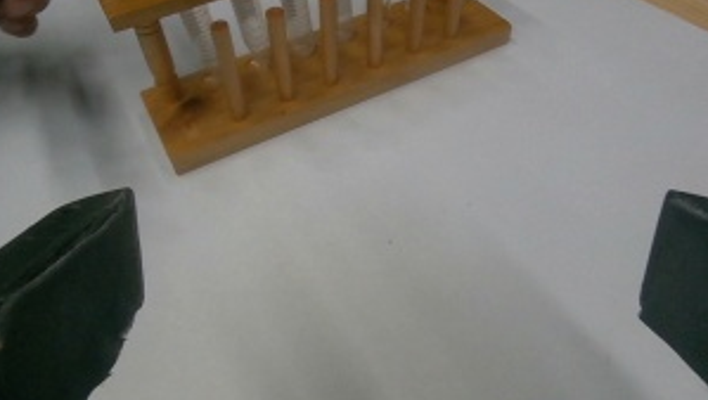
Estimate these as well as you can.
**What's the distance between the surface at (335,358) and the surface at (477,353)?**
My estimate is 59 mm.

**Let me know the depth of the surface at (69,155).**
I'd say 298 mm.

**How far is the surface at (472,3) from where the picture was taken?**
Close to 362 mm.

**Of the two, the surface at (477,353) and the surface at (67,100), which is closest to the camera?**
The surface at (477,353) is closer to the camera.

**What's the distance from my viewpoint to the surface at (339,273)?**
About 244 mm from the camera.

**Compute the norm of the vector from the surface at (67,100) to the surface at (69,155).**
Roughly 54 mm.

